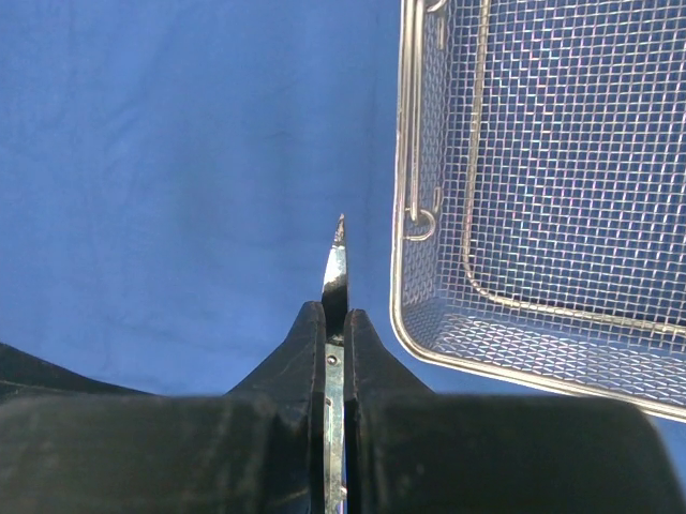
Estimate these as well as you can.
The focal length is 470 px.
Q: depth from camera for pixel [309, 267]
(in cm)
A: 35.3 centimeters
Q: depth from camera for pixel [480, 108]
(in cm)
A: 27.2 centimeters
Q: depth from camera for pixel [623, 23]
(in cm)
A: 23.2 centimeters
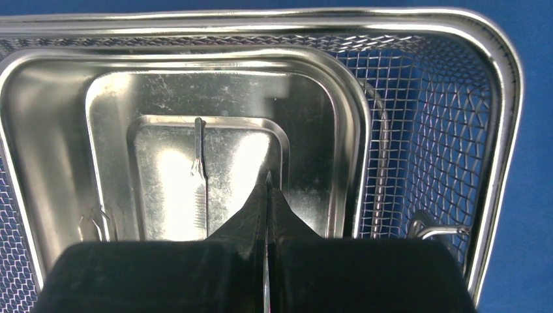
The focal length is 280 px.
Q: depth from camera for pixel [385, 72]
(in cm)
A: 13.6 centimeters
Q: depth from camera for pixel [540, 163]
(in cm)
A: 14.1 centimeters
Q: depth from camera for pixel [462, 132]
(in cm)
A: 10.0 centimeters
